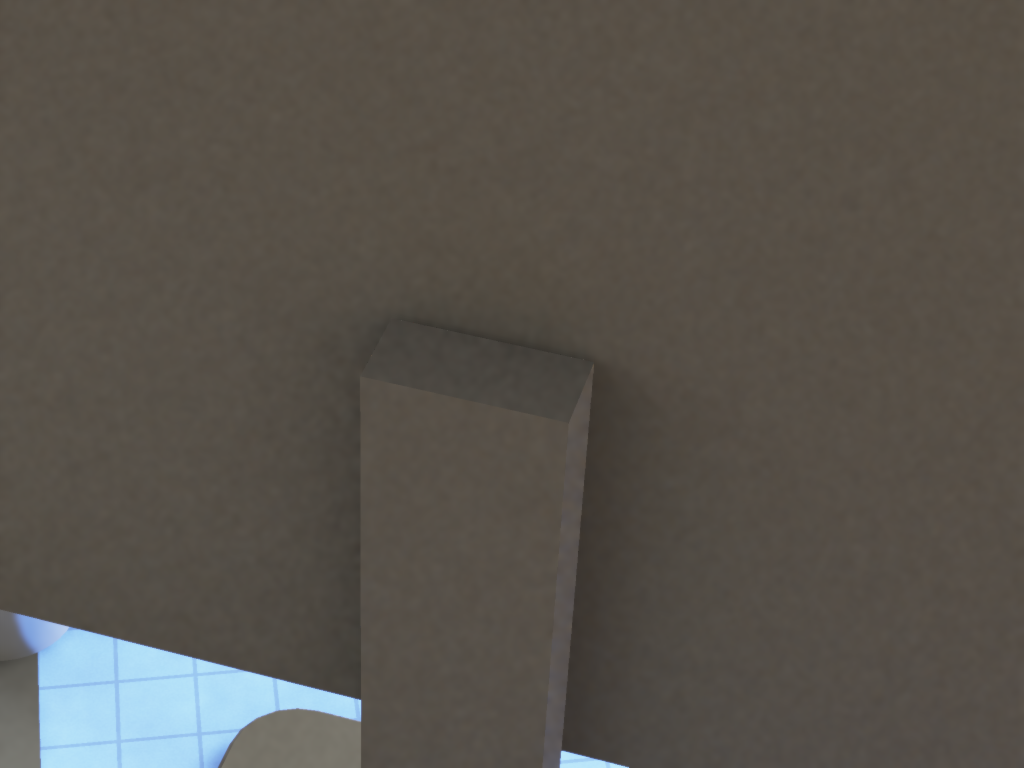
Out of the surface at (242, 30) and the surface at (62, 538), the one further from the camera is the surface at (62, 538).
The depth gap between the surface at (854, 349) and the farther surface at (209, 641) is 14.1cm.
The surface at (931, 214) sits 53.2cm from the camera.
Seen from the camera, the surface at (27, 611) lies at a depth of 72.0cm.
